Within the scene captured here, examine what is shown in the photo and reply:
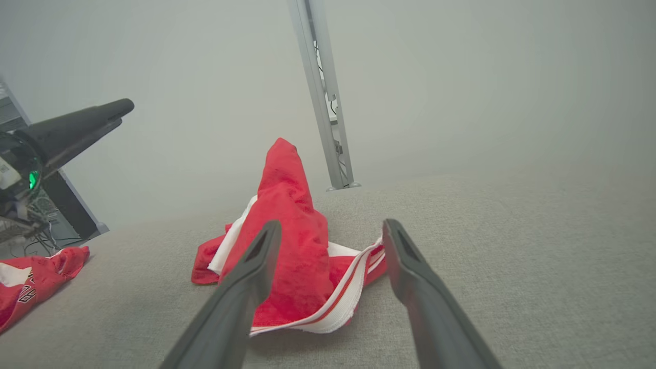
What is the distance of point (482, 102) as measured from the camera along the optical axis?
2.028ft

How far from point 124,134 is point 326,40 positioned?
2.224 ft

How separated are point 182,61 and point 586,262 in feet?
2.854

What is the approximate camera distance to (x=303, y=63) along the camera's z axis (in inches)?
24.89

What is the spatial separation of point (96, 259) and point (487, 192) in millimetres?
622

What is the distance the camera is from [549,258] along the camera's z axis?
0.731 feet

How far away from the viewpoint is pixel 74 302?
1.039 ft

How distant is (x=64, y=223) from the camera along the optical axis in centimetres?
146.0

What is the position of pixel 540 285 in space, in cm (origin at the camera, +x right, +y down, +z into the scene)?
(17.3, 6.5, 20.2)

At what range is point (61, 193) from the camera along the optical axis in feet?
4.831

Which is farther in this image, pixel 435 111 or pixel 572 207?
pixel 435 111

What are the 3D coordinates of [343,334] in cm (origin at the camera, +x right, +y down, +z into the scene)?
(1.2, 10.3, 20.2)

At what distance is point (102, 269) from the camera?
375 mm

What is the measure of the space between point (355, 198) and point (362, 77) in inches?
15.09

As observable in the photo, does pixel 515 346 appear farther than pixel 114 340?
No

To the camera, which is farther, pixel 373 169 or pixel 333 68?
pixel 373 169

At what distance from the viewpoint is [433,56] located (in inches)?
23.06

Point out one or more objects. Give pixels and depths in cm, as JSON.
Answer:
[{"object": "garment", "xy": [292, 204], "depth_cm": 22.9}]
